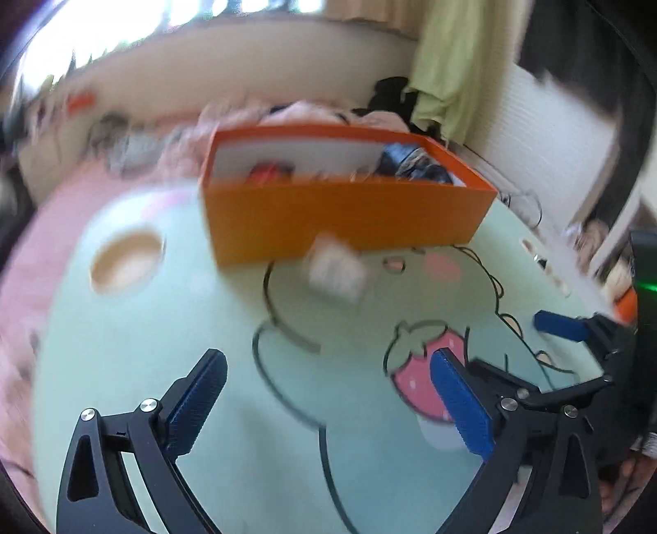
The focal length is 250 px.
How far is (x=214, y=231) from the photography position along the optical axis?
13.4cm

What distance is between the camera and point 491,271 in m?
0.20

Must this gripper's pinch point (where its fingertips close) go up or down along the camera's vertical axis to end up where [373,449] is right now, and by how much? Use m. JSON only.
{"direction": "down", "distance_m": 0.048}

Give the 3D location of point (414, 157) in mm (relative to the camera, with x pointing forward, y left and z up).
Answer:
(192, -76, 104)

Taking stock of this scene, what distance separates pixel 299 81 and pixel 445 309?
1.28 metres

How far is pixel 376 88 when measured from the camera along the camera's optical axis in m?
1.01

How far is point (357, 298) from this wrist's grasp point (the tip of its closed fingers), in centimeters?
4.2

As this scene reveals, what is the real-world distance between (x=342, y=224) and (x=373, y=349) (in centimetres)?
7.8

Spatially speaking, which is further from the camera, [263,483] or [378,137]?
[378,137]

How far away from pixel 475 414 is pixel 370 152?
0.827 feet

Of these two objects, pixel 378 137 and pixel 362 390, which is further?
pixel 378 137

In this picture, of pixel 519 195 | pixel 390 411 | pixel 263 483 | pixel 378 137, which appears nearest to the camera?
pixel 263 483

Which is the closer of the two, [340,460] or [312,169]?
[340,460]

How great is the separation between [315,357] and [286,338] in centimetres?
2.0

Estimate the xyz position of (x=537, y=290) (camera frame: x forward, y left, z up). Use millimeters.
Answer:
(194, -218, -14)

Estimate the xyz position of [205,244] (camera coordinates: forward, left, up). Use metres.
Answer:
(0.178, 0.094, 0.025)

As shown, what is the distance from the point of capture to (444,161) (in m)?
0.23

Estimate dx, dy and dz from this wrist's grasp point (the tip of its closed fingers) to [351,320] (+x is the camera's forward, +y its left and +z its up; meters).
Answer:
(0.019, -0.015, 0.009)

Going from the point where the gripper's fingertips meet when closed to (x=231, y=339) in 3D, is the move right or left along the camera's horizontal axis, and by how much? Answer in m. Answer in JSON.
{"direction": "left", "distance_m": 0.053}

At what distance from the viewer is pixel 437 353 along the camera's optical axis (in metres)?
0.10

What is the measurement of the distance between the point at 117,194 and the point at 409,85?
115.4cm

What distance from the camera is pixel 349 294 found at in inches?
5.57

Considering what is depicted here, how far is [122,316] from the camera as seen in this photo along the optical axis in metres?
0.13

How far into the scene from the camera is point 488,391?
0.07m

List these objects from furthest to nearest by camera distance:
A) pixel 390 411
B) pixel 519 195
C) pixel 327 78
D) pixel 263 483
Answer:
pixel 327 78
pixel 519 195
pixel 390 411
pixel 263 483

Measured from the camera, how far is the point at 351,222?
0.16 meters
